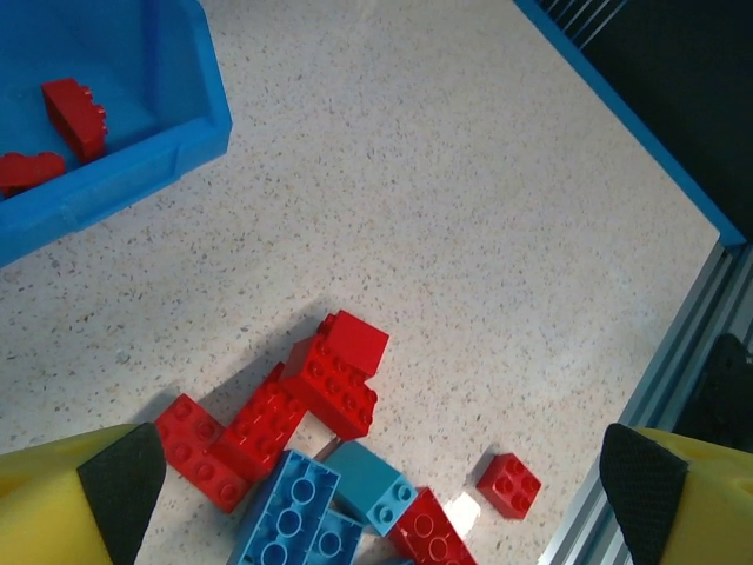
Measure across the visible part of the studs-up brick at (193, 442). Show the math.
True size: about 6.3 cm
Opposite edges: (163, 412), (245, 494)
Size in pixels = sqrt((245 - 163)^2 + (494 - 412)^2) = 116 px
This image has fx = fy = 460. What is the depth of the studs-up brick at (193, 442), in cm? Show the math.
Depth = focal length * true size / size in pixels = 460 * 6.3 / 116 = 25.0 cm
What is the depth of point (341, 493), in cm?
26.3
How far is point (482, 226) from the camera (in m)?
0.431
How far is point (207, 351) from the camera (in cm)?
28.9
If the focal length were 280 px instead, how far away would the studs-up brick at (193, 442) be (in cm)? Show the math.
Depth = focal length * true size / size in pixels = 280 * 6.3 / 116 = 15.2 cm
